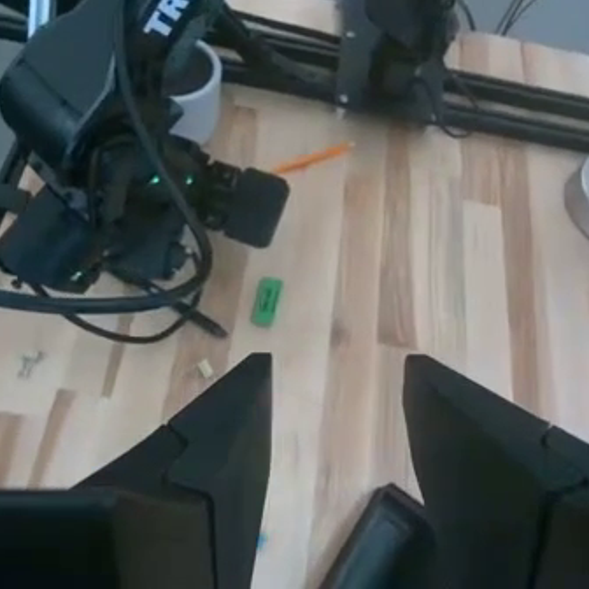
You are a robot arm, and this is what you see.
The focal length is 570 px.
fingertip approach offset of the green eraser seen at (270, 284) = 40.3 centimeters
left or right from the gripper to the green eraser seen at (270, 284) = left
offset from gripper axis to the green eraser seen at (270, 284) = left by 2.6 centimeters; down by 13.9 centimeters
